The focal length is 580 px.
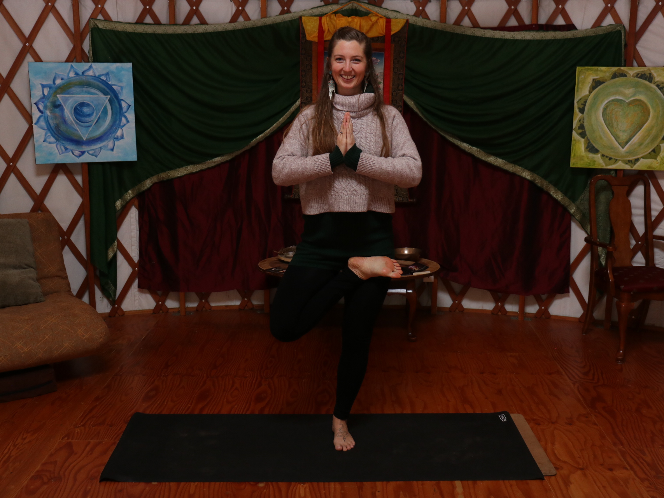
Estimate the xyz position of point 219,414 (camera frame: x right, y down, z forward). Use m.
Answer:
(-0.42, 0.63, 2.21)

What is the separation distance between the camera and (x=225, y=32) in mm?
3289

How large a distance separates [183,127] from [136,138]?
0.90 feet

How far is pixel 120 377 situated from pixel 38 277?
72cm

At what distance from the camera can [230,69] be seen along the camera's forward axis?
332 centimetres

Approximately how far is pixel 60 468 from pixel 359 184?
4.29 ft

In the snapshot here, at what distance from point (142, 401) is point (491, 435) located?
135 centimetres

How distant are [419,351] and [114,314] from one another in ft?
5.99

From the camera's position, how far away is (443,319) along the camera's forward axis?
3460mm

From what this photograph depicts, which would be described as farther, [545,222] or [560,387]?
[545,222]

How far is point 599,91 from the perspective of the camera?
3.19 metres

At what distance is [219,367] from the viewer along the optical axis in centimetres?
270

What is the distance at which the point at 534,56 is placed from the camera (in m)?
3.25

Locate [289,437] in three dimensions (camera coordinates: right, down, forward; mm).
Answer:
(-149, 654, 2030)

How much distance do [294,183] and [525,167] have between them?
2015 millimetres

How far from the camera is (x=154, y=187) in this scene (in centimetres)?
341

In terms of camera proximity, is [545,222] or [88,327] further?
[545,222]

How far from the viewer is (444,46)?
3277 mm

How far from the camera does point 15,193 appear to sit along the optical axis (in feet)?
10.8

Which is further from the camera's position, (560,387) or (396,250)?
(396,250)

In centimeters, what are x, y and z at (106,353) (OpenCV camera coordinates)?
(-111, 51, 288)
